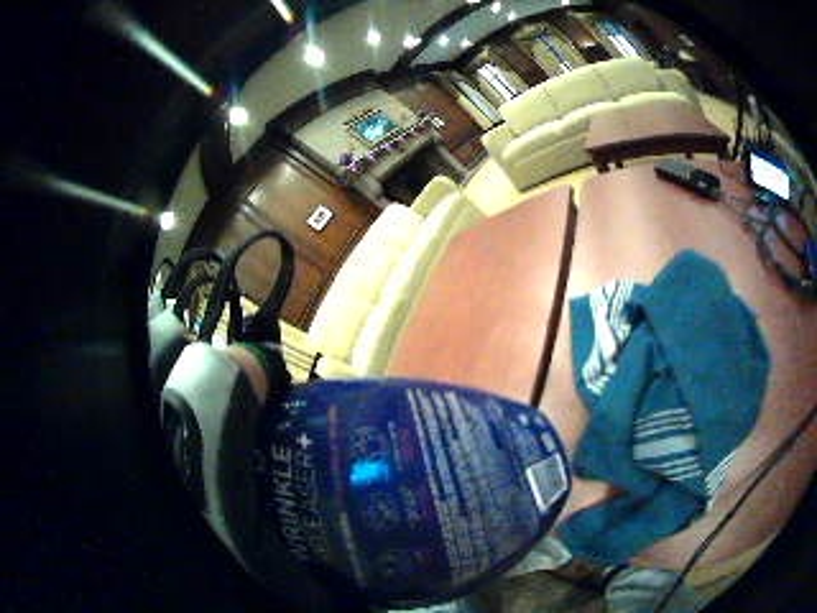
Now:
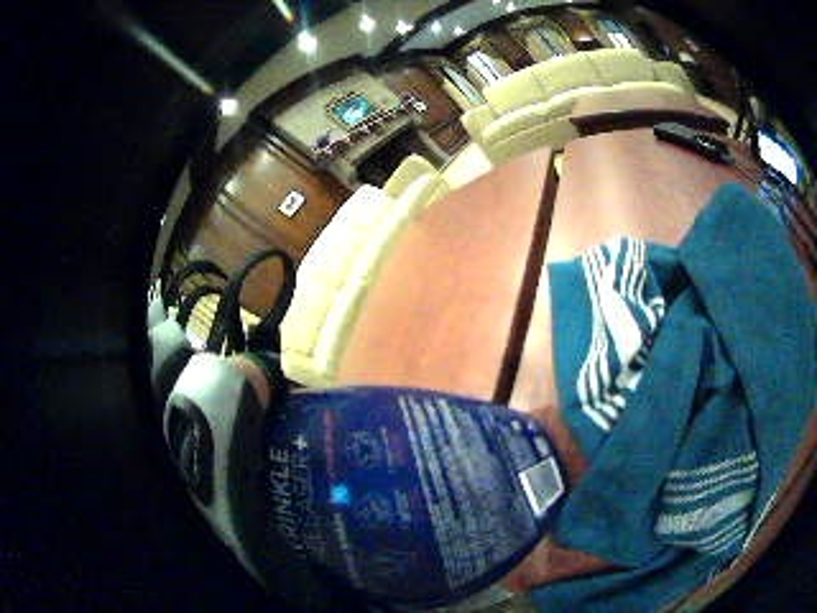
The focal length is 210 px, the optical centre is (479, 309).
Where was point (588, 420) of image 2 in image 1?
[588, 390]
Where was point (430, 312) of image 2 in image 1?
[481, 330]
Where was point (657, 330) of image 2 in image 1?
[626, 342]
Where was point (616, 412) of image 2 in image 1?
[604, 384]
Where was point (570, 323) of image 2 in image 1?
[581, 339]
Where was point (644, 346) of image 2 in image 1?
[618, 350]
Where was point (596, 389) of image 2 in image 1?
[593, 373]
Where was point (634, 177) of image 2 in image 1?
[636, 220]
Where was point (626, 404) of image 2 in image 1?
[609, 380]
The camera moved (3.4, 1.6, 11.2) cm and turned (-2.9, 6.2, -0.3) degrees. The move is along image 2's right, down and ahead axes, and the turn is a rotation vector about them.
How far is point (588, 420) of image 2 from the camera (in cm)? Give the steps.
Match in image 1: (588, 390)
Lens distortion: too large to triangulate
Depth ≈ 10.5 cm
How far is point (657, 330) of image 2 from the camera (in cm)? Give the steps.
Match in image 1: (626, 342)
Lens distortion: too large to triangulate
Depth ≈ 8.4 cm
